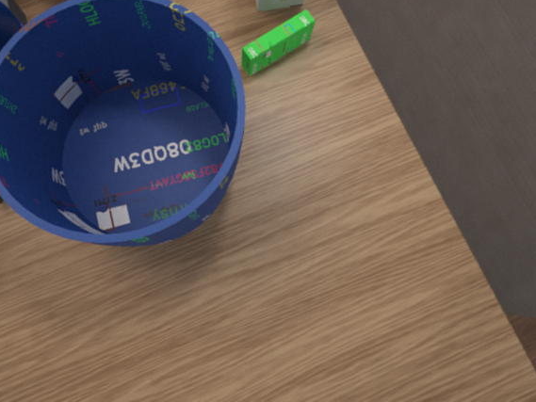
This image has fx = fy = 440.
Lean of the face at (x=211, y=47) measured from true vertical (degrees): 2
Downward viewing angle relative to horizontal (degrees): 79
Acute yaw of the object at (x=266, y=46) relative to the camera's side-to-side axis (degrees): 35
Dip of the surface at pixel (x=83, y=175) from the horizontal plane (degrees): 0
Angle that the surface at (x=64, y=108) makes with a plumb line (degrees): 6
